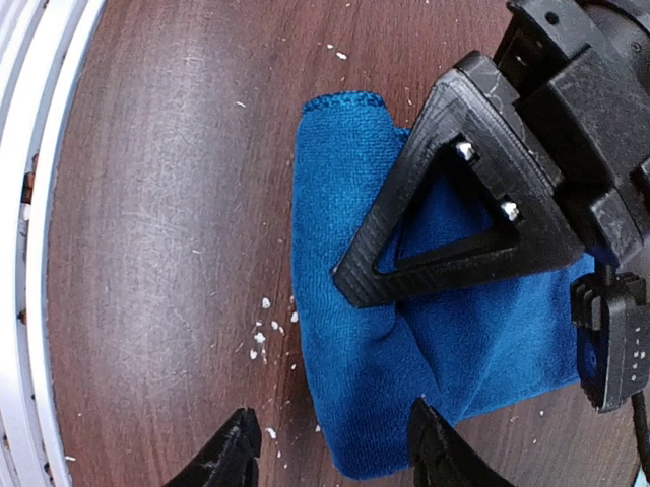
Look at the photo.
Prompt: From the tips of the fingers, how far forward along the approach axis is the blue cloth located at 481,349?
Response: 4.0 cm

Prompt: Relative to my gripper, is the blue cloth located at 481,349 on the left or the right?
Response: Right

